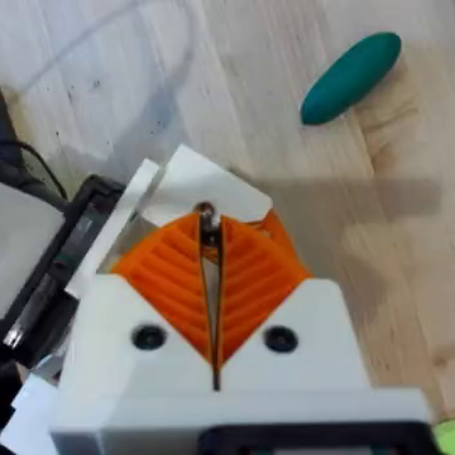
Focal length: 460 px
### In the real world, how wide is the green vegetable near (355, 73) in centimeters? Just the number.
3.4

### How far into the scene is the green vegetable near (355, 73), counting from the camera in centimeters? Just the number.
34.7

